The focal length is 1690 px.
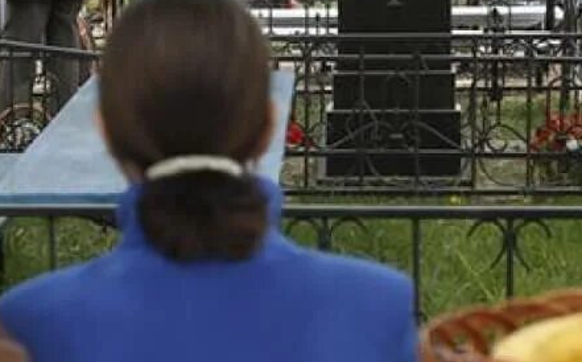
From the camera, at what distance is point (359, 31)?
8693mm

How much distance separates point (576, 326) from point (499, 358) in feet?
0.73

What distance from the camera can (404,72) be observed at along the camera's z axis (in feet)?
27.4

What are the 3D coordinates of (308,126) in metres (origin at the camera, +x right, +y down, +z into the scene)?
(0.09, -0.28, 8.55)

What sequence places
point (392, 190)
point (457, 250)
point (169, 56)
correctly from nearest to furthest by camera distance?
point (169, 56)
point (457, 250)
point (392, 190)

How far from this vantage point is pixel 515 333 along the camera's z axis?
182cm

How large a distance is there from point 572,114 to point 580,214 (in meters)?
5.35

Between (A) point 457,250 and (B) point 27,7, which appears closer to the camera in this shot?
(A) point 457,250

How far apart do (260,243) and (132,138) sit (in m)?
0.18

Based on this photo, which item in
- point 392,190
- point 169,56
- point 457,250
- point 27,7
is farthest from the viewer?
point 27,7

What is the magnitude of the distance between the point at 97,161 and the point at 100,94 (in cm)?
340

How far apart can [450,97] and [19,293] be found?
688cm

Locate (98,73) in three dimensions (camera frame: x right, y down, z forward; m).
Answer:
(-0.22, -0.12, 1.95)

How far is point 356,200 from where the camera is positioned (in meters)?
8.32

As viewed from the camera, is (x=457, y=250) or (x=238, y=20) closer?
(x=238, y=20)

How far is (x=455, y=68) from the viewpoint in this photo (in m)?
9.26

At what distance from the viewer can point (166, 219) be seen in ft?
5.96

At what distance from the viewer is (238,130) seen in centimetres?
182

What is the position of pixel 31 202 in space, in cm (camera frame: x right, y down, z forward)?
(-73, 6, 471)

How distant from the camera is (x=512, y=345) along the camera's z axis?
1.75 metres

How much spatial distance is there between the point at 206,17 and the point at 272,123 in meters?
0.15

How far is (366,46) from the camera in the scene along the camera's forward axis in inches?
338

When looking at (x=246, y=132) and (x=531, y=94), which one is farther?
(x=531, y=94)
